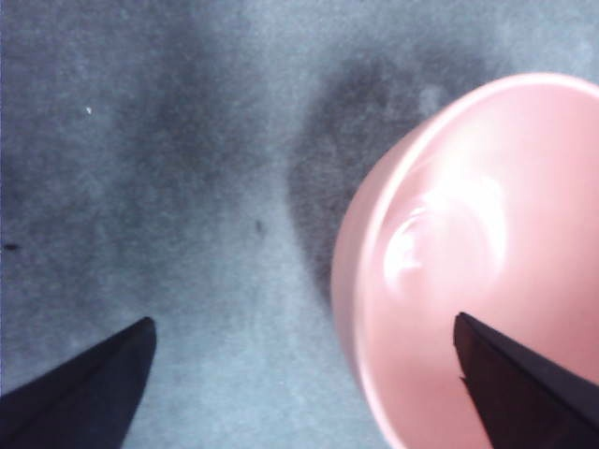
How far in front of the end effector tip, along its axis, is the bowl at x=473, y=219? Give it in cm. Digits only.
4.6
Would lining up on the bowl at x=473, y=219 mean heading right?
yes
In the wrist cam, what up/down offset separates the end effector's pointing axis from the bowl at x=473, y=219? Give it in cm.
up: 1.7
